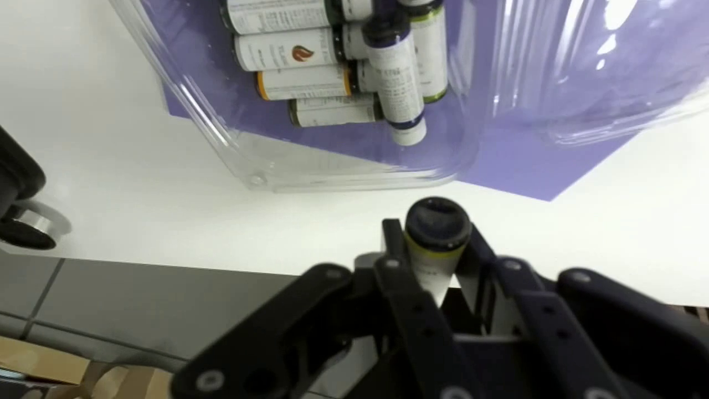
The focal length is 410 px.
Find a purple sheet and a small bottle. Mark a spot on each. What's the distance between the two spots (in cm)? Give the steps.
Purple sheet: at (531, 174), depth ≈ 33.3 cm
Small bottle: at (436, 263), depth ≈ 14.5 cm
Offset across the image ≈ 12.3 cm
Depth offset = 33.3 - 14.5 = 18.8 cm
Total distance = sqrt(offset across the image^2 + depth offset^2) = sqrt(12.3^2 + 18.8^2) = 22.5 cm
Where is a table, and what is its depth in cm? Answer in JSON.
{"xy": [167, 210], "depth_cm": 45.4}
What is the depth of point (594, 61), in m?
0.24
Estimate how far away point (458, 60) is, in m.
0.24
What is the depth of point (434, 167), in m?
0.34
